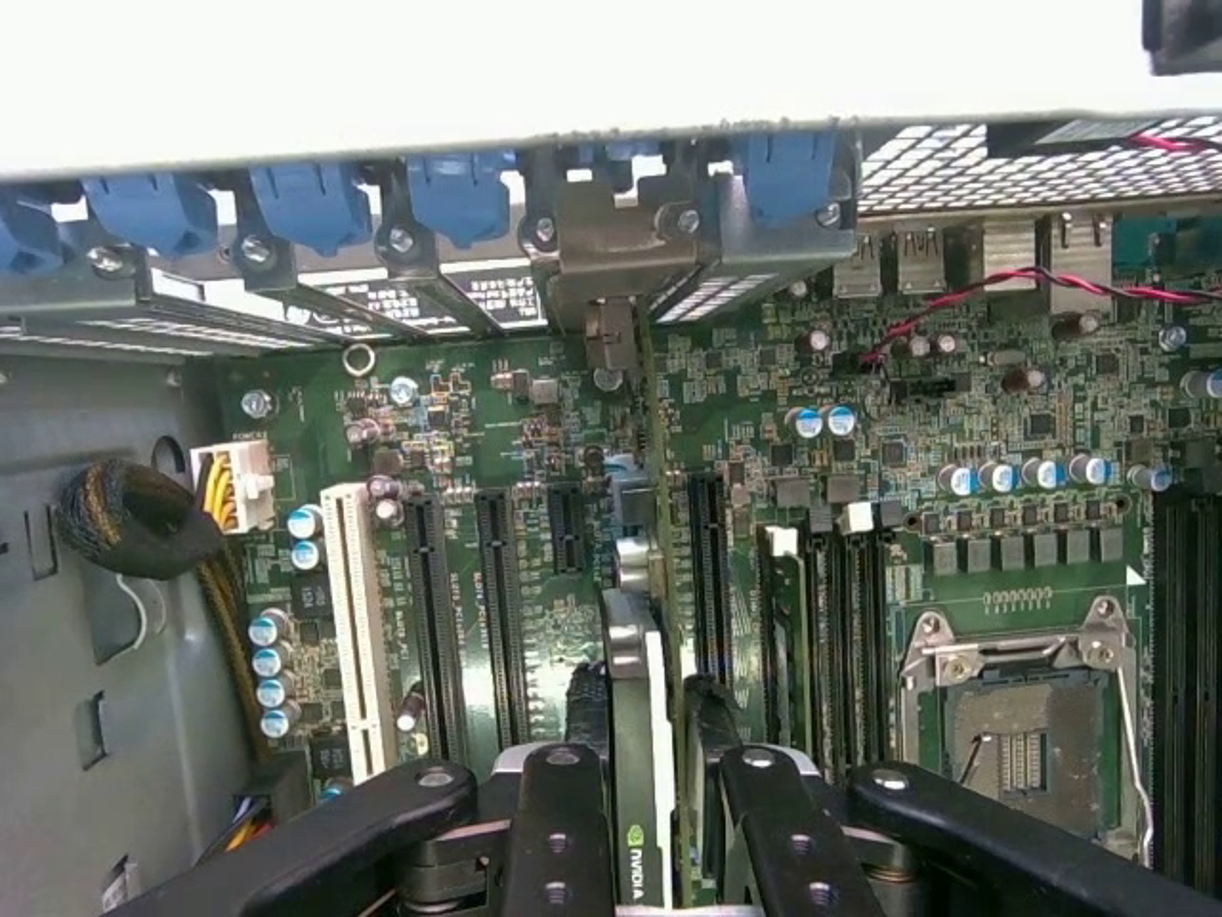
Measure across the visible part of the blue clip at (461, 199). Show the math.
True size ≈ 1.2 cm
Opposite edges: (411, 199), (508, 199)
Size in the image = 508 − 411 = 97 px
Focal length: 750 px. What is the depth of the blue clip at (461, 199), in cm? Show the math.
Distance from the camera = focal length × true size / size in the image = 750 × 1.2 / 97 = 9.3 cm
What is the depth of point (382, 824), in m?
0.089
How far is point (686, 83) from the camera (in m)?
0.067
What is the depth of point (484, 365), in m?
0.217
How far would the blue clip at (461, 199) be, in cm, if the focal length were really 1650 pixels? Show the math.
Distance from the camera = focal length × true size / size in the image = 1650 × 1.2 / 97 = 20.4 cm
